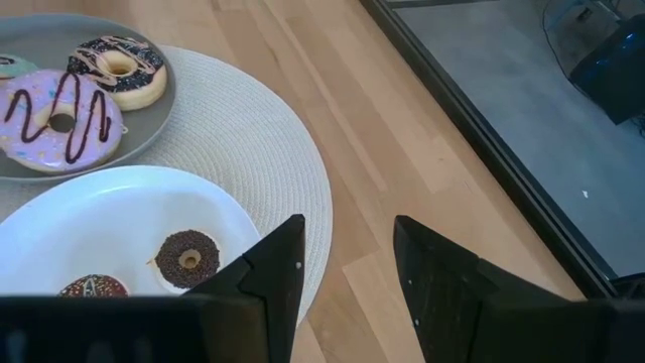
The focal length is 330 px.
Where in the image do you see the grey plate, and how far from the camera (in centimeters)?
(151, 116), 31.3 centimeters

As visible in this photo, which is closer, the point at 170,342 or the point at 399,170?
the point at 170,342

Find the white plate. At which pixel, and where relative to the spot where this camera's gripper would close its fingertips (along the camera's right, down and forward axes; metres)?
(91, 217), offset (-0.193, 0.012, 0.149)

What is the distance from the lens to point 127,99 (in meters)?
0.298

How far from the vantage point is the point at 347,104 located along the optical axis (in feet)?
1.326

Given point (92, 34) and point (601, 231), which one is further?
point (601, 231)

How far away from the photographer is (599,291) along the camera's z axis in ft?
1.143

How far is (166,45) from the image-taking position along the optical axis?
37.5 centimetres

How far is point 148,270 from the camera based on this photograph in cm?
24.9

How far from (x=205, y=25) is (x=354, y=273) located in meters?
0.348

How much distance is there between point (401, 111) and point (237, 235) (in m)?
0.266

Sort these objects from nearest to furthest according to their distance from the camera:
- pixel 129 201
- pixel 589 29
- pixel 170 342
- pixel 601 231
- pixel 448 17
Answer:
pixel 170 342, pixel 129 201, pixel 601 231, pixel 448 17, pixel 589 29

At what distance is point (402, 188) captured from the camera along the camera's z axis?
1.192 feet

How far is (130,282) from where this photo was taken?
24.3 cm

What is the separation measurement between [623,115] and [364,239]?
2.529 metres

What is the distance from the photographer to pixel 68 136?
0.255 metres

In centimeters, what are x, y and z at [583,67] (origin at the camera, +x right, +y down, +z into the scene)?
(171.4, -73.1, 212.9)

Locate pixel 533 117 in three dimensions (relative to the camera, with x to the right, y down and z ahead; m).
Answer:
(1.215, -0.351, 1.864)

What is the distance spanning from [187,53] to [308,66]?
145 millimetres
